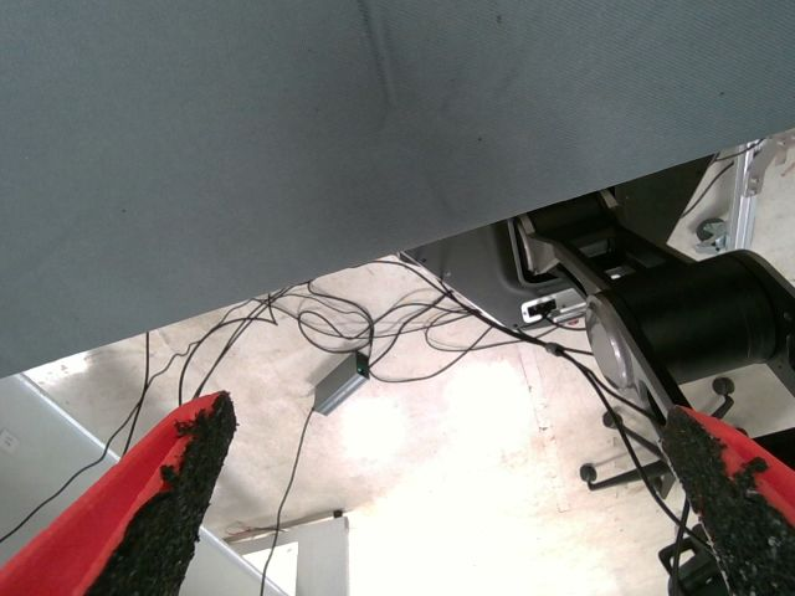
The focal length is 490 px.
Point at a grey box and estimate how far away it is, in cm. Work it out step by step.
Pixel: (338, 386)
Edge pixels: (312, 409), (368, 357)
Size in the image = sqrt((368 - 312)^2 + (409 - 357)^2) = 76 px
Actual size: about 23.7 cm
Distance from the camera = focal length * actual size / size in the image = 490 * 23.7 / 76 = 152.8 cm
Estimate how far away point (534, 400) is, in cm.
164.8
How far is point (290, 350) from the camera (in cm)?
141.8
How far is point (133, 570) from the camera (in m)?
0.064
